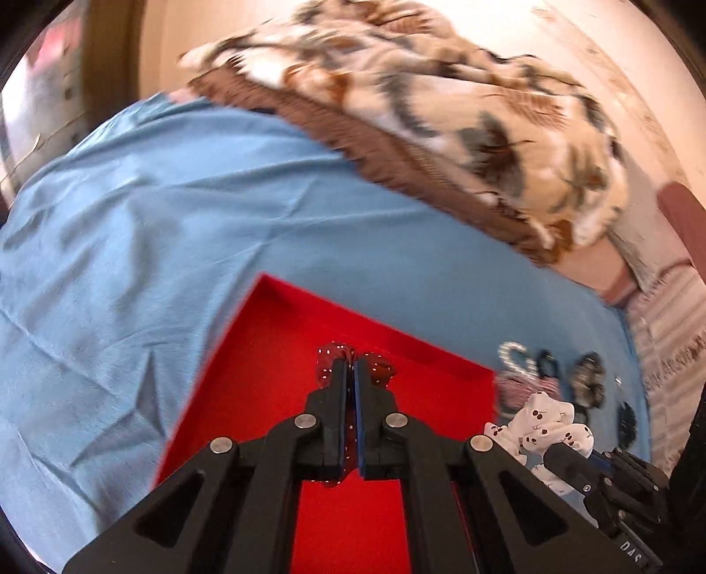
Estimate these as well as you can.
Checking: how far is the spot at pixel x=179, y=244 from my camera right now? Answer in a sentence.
I'd estimate 0.232 m.
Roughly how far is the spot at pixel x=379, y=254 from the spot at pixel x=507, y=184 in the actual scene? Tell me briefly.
About 0.250 m, straight-line.
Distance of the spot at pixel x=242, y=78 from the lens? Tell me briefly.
Around 0.355 m.
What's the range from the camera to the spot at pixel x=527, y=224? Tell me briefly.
Maybe 0.415 m.
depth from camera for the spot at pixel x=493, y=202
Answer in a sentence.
It's about 0.395 m away.
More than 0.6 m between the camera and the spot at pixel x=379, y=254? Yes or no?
no
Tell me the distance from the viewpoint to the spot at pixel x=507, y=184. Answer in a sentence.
That's 0.348 m.
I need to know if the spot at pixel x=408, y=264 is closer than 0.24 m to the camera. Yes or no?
no
